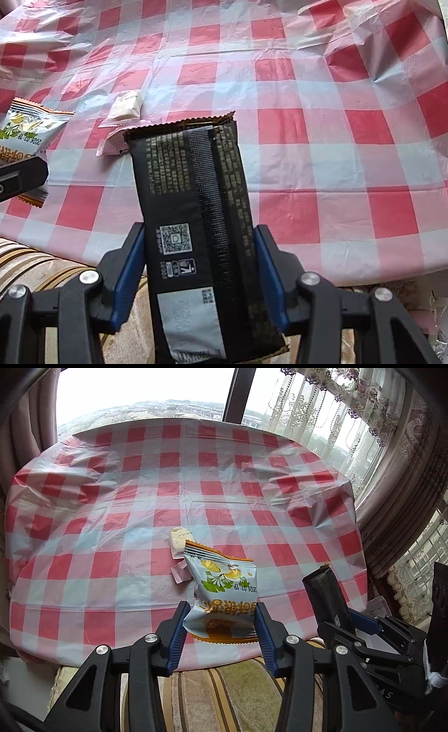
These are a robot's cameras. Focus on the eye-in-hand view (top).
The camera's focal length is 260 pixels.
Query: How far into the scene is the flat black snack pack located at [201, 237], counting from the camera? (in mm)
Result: 111 millimetres
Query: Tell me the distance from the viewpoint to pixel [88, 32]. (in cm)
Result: 45.0 centimetres
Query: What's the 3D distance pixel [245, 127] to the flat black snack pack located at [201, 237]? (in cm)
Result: 20.0 centimetres
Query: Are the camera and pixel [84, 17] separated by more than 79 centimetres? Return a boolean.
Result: False
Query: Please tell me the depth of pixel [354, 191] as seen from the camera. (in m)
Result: 0.234 metres
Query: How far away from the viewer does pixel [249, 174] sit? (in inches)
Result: 10.1 inches
